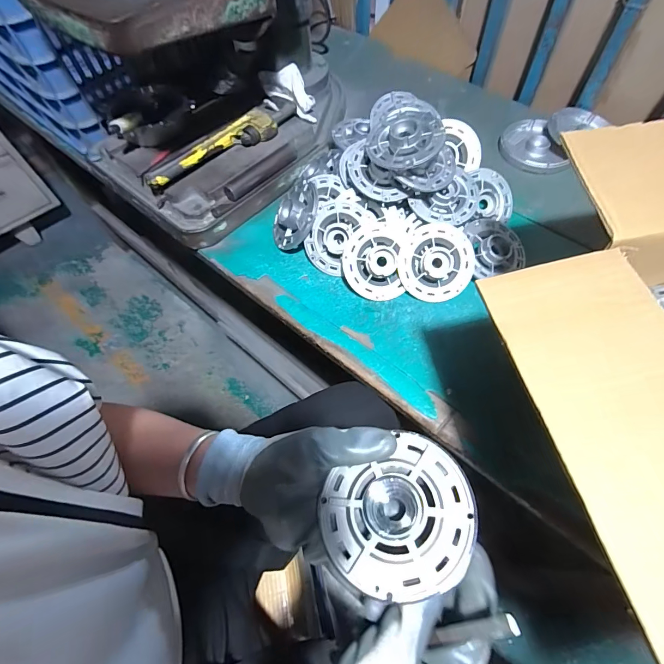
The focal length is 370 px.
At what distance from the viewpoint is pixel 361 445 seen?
0.276m

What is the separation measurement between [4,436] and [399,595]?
0.250 metres

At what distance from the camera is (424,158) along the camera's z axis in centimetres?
50.6

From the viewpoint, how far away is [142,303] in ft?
4.812

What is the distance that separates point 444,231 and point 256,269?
29.5 cm

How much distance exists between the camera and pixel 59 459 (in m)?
0.237

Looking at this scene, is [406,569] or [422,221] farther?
[422,221]

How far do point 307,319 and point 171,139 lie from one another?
1.372 feet

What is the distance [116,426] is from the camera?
13.05 inches

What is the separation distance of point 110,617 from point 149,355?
1.213 m

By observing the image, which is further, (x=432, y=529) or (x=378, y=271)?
(x=378, y=271)

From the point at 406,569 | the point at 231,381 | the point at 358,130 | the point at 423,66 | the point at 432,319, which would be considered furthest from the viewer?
the point at 231,381

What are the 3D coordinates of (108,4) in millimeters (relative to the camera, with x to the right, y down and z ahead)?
(-242, -356, 419)

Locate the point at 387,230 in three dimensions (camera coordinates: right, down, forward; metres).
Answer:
(0.083, -0.149, 0.543)

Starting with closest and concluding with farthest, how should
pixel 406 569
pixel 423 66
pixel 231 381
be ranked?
pixel 406 569
pixel 423 66
pixel 231 381

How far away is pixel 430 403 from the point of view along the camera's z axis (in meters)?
0.474

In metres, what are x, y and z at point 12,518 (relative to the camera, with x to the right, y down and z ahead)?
(-0.168, 0.099, 0.204)

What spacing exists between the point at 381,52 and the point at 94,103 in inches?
26.32

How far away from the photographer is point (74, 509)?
0.240 metres

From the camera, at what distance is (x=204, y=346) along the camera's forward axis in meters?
1.350

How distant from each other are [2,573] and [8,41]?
798 millimetres

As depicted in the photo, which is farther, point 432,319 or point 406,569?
point 432,319

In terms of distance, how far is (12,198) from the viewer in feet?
4.695
